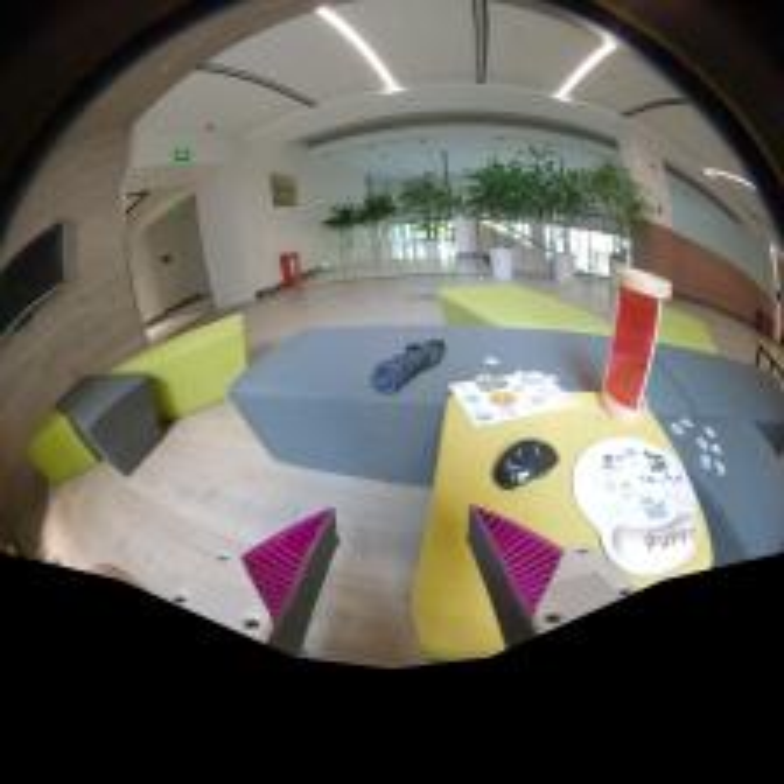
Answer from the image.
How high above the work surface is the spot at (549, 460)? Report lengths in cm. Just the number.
1.9

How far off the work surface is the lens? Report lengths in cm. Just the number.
30.3

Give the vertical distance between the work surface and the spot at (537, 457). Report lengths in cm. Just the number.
2.5

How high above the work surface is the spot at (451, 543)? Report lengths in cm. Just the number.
0.0

